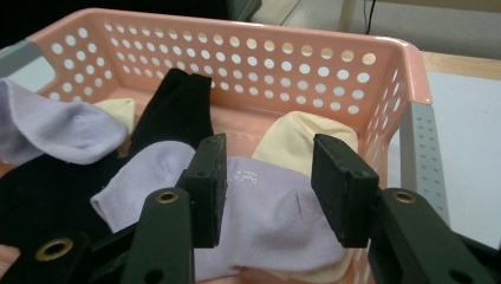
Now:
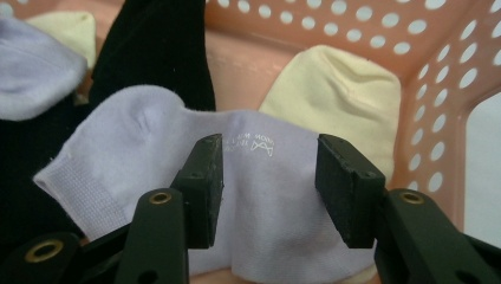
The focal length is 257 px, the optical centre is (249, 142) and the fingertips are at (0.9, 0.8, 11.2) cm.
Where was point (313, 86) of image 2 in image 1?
[290, 139]
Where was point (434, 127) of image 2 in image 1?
[373, 159]
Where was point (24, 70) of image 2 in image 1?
[89, 134]
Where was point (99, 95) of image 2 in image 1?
[136, 148]
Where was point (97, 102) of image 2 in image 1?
[134, 153]
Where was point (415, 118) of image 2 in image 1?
[366, 157]
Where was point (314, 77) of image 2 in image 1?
[290, 132]
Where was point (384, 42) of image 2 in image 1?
[340, 106]
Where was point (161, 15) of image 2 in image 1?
[181, 96]
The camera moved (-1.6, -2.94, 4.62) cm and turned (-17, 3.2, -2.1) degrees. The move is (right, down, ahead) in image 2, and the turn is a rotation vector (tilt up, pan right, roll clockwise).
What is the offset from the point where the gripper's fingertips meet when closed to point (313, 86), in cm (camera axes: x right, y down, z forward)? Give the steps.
In image 1: (290, 139)
Lens distortion: small
Without the rotation = (290, 139) rotated by (17, -3.2, 2.1) degrees = (278, 62)
Parallax in x = 278 - 313 = -35 px
Pixels from centre = 278 - 249 = 29 px
Depth = (focal length * move right - pixels from centre * move ahead) / parallax = (257 * (-1.6) - 29 * 4.62) / (-35) = (-411.2 - 133.98) / (-35) = -545.18 / (-35) = 15.6 cm
Right of the camera = (x - centre x) * depth / focal length = (313 - 249) * 15.6 / 257 = 3.9 cm
Down from the camera = (y - centre y) * depth / focal length = (86 - 142) * 15.6 / 257 = -3.4 cm
Offset = (right, down, depth) - fingertips = (3.9, -3.4, 15.6) - (0.9, 0.8, 11.2) = (3.0, -4.2, 4.4) cm
Is that point where the fingertips would close? no
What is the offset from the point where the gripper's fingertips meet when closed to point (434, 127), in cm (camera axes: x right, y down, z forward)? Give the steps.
In image 1: (373, 159)
Lens distortion: small
Without the rotation = (373, 159) rotated by (17, -3.2, 2.1) degrees = (359, 87)
Parallax in x = 359 - 434 = -75 px
Pixels from centre = 359 - 249 = 110 px
Depth = (focal length * move right - pixels from centre * move ahead) / parallax = (257 * (-1.6) - 110 * 4.62) / (-75) = (-411.2 - 508.2) / (-75) = -919.4 / (-75) = 12.3 cm
Right of the camera = (x - centre x) * depth / focal length = (434 - 249) * 12.3 / 257 = 8.9 cm
Down from the camera = (y - centre y) * depth / focal length = (127 - 142) * 12.3 / 257 = -0.7 cm
Offset = (right, down, depth) - fingertips = (8.9, -0.7, 12.3) - (0.9, 0.8, 11.2) = (8.0, -1.5, 1.1) cm
Is that point where the fingertips would close? no
